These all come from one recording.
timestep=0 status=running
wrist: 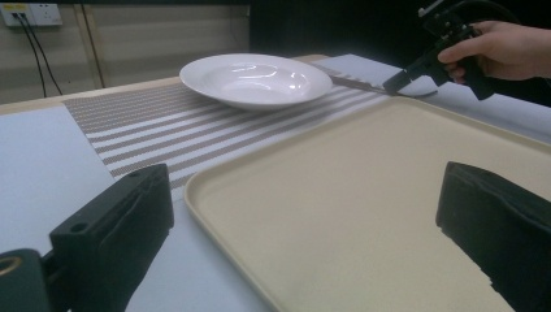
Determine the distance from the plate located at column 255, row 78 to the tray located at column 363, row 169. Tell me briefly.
About 10.1 inches, straight-line.

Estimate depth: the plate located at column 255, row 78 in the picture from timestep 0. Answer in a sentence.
The camera is 18.1 inches from the plate located at column 255, row 78 in the picture from timestep 0.

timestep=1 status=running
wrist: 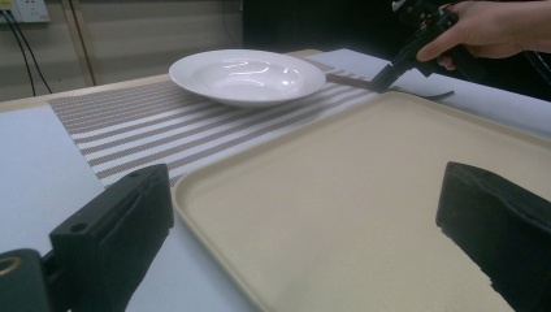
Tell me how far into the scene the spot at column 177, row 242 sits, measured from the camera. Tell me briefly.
Somewhere near 7.5 inches.

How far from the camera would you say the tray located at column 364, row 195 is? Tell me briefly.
9.4 inches, roughly.

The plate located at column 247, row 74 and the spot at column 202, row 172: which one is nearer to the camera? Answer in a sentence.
It looks like the spot at column 202, row 172 is nearer.

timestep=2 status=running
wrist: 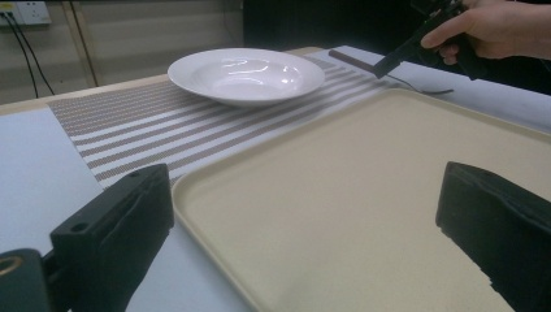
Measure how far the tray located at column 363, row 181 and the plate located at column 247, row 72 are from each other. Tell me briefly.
Approximately 11.1 inches.

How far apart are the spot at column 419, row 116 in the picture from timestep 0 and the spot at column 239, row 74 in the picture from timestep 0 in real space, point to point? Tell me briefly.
Somewhere around 11.0 inches.

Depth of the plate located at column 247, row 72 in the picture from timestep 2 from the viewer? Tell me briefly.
Roughly 17.7 inches.

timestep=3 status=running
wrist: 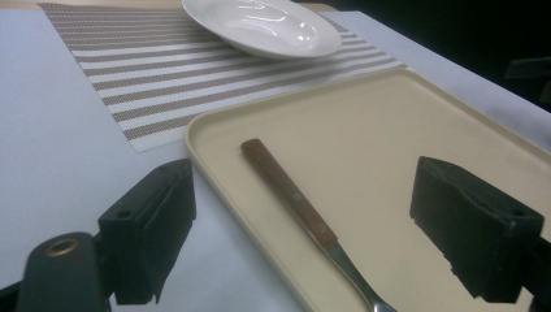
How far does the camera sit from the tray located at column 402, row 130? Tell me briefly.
Roughly 12.4 inches.

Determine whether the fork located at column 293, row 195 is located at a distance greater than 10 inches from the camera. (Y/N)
N.

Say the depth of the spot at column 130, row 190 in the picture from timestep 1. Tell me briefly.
Depth: 2.8 inches.

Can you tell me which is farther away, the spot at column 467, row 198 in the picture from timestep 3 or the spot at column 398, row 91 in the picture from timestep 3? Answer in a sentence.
The spot at column 398, row 91 in the picture from timestep 3 lies farther out.

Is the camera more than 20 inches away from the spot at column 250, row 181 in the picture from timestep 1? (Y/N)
N.

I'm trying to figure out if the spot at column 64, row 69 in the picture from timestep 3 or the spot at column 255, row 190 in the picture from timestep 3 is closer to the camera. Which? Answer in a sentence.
It looks like the spot at column 255, row 190 in the picture from timestep 3 is nearer.

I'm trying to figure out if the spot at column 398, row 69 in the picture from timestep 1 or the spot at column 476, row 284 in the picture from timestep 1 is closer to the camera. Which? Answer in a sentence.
That would be the spot at column 476, row 284 in the picture from timestep 1.

